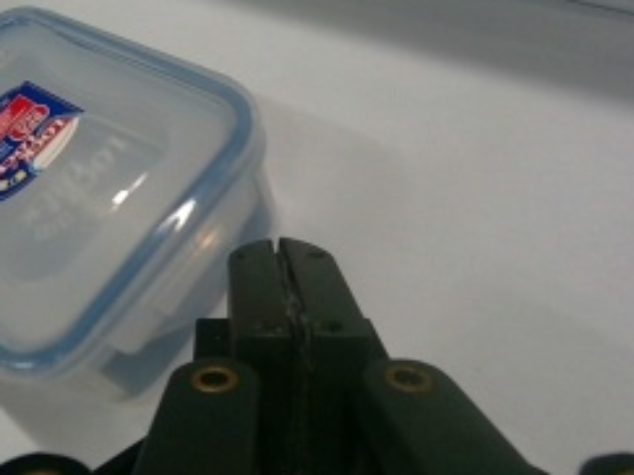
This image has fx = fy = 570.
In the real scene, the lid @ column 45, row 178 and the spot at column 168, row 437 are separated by 10.4 cm, point to point.
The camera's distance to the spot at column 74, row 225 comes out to 13.1 cm.
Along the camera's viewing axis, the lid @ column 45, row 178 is 14.0 cm out.
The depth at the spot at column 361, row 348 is 7.9 cm.
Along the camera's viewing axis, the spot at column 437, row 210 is 17.7 cm out.
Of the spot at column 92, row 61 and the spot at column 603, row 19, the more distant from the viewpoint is the spot at column 603, row 19.
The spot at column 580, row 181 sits 17.4 cm from the camera.
